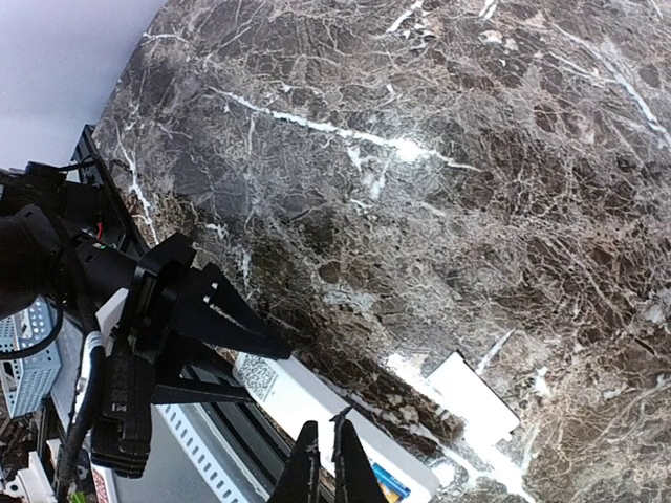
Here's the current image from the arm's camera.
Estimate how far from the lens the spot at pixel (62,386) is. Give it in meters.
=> Somewhere near 0.506 m.
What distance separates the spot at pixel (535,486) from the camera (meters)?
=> It's about 0.164 m away.
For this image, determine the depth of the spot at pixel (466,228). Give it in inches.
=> Looks like 8.0 in.
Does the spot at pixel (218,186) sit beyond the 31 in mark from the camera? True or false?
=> false
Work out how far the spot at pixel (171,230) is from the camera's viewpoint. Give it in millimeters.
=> The camera is 344 mm from the spot at pixel (171,230).
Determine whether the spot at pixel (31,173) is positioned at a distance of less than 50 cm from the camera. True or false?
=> true
